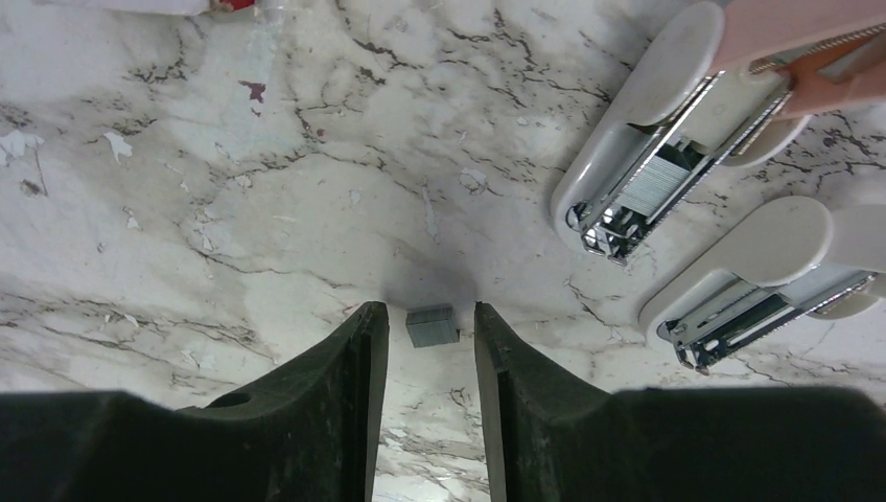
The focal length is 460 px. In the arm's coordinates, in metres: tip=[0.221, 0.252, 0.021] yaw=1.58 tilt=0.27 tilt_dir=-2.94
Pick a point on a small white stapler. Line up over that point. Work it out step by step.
Small white stapler: pixel (792, 267)
Spot straight below the gripper: (431, 294)
Offset right in the picture ≈ 0.093 m
Offset up in the picture ≈ 0.033 m
Picture right, in the arm's axes = (cos(yaw), sin(yaw)) = (cos(1.58), sin(1.58)) = (-0.009, 1.000)
Picture up, in the arm's axes = (-sin(yaw), cos(yaw)) = (-1.000, -0.009)
Move = offset right × picture right + offset up × picture up = 0.093 × (-0.009, 1.000) + 0.033 × (-1.000, -0.009) = (-0.034, 0.093) m
New position = tip + move = (0.221, 0.252) + (-0.034, 0.093) = (0.187, 0.345) m
Distance to move = √((-0.034)² + 0.093²) = 0.099 m
Lined up before the move (within 0.02 m)? 0.099 ≥ 0.02, so no
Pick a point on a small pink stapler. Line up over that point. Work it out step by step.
Small pink stapler: pixel (696, 75)
Spot straight below the gripper: (431, 294)
Offset right in the picture ≈ 0.054 m
Offset up in the picture ≈ 0.080 m
Picture right, in the arm's axes = (cos(yaw), sin(yaw)) = (cos(1.58), sin(1.58)) = (-0.009, 1.000)
Picture up, in the arm's axes = (-sin(yaw), cos(yaw)) = (-1.000, -0.009)
Move = offset right × picture right + offset up × picture up = 0.054 × (-0.009, 1.000) + 0.080 × (-1.000, -0.009) = (-0.080, 0.053) m
New position = tip + move = (0.221, 0.252) + (-0.080, 0.053) = (0.141, 0.305) m
Distance to move = √((-0.080)² + 0.053²) = 0.096 m
Lined up before the move (within 0.02 m)? 0.096 ≥ 0.02, so no
